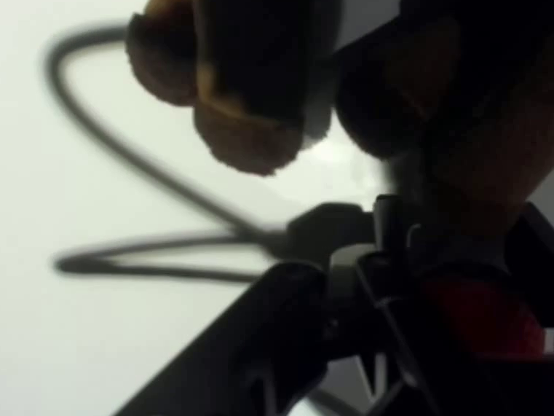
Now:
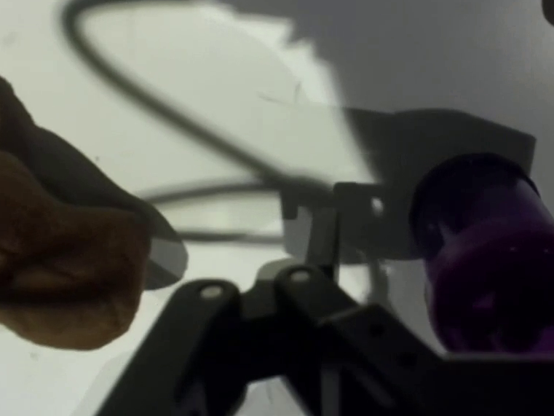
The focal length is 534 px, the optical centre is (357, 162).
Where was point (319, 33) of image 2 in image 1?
out of view
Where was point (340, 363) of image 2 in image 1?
on the gripper
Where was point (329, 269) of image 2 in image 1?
on the gripper
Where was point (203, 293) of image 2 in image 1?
on the gripper
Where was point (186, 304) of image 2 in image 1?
on the gripper
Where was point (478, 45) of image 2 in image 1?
out of view
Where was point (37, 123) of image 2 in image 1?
out of view
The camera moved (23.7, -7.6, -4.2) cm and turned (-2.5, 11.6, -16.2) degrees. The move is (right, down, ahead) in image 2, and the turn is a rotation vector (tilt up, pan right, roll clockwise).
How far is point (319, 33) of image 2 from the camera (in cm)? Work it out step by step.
Match in image 1: out of view, so can't triangulate
Depth ≈ 16.8 cm
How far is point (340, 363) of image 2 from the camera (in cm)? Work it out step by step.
Match in image 1: it moves with the camera, so can't triangulate
Depth ≈ 9.4 cm
